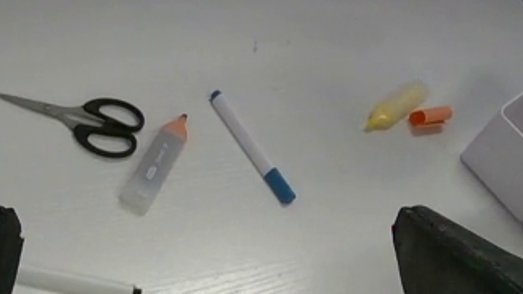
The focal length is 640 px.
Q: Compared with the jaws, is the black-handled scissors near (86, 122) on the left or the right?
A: left
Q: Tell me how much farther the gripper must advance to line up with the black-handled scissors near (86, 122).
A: 0.26 m
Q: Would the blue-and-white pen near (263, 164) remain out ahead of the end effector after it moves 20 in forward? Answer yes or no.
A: no
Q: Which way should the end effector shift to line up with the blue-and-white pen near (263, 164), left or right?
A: right
